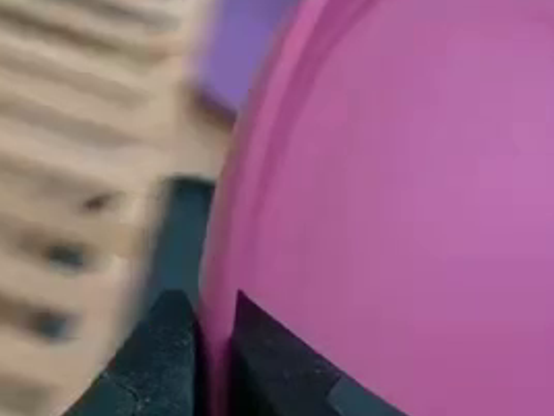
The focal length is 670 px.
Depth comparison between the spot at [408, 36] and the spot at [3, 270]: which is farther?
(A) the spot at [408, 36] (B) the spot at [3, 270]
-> B
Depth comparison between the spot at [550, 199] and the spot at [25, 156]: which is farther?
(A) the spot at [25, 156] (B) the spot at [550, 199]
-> A
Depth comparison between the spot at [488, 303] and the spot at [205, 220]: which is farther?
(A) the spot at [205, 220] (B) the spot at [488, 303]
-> A
